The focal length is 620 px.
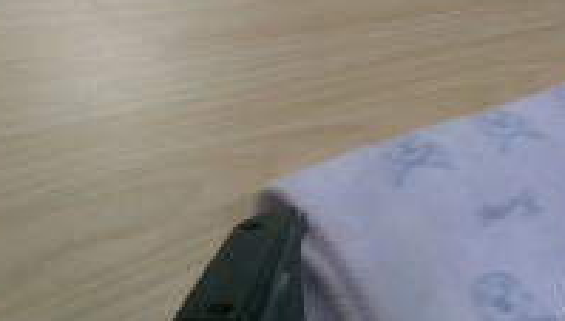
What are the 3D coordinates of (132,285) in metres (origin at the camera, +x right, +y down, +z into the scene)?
(-0.044, 0.038, 0.190)

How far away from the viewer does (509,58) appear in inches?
13.22

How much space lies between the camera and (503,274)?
0.652 feet

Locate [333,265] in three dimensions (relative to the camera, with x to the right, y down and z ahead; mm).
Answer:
(16, 32, 184)

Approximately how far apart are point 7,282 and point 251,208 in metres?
0.077

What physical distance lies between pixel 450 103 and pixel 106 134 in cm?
15.5

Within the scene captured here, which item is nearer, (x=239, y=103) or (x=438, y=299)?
(x=438, y=299)

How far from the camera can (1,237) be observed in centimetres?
19.3

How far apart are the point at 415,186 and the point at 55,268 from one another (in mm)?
118

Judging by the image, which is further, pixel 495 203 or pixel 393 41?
pixel 393 41

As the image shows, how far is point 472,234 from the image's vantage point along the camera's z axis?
0.684ft

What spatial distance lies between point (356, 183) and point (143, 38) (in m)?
0.120

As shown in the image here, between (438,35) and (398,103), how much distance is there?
0.240 ft

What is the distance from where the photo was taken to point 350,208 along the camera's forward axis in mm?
200

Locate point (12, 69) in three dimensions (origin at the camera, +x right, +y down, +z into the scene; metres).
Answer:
(-0.096, -0.032, 0.245)

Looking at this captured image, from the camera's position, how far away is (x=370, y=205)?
20.3 cm

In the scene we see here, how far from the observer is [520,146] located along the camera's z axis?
245 millimetres

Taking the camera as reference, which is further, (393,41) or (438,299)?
(393,41)

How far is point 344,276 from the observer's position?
18.2 centimetres

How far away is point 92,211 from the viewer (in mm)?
206

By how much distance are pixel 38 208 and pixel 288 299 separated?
0.135 metres
